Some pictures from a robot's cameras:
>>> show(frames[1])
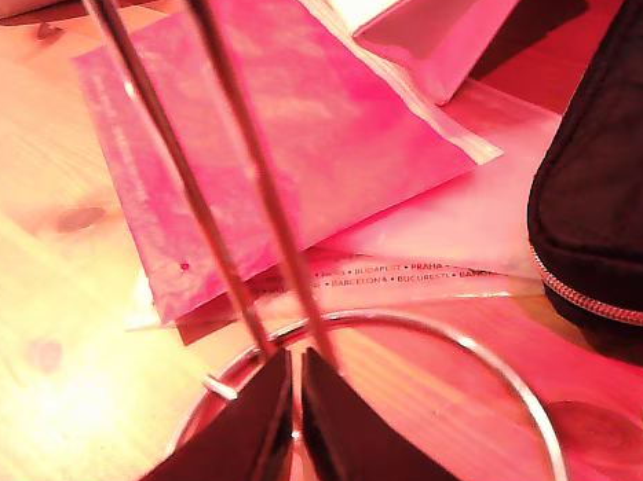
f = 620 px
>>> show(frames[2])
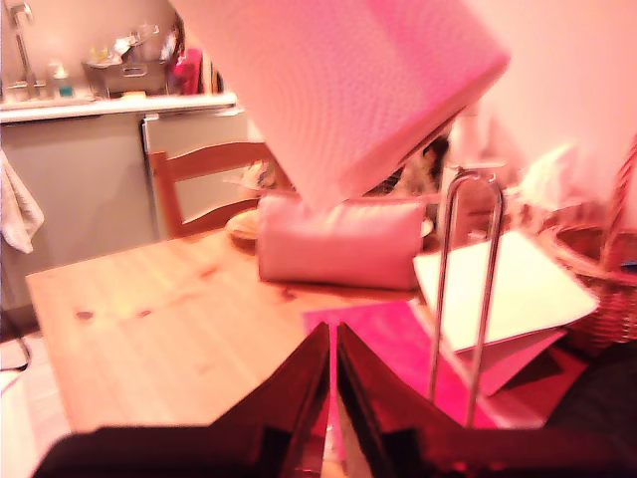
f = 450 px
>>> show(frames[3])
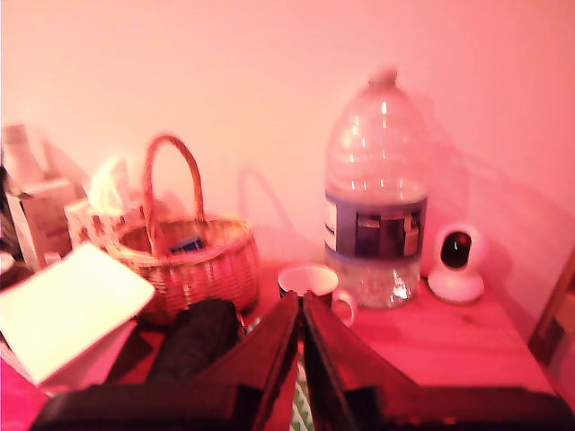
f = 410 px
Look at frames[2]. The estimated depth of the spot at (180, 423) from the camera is 45.1 cm.
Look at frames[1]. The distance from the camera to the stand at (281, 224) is 28.3 cm.
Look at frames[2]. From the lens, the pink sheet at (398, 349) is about 54.9 cm away.
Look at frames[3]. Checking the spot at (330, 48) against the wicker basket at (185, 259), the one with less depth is the wicker basket at (185, 259).
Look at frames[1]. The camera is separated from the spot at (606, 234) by 19.6 cm.
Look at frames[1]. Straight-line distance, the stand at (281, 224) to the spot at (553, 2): 21.0 cm.
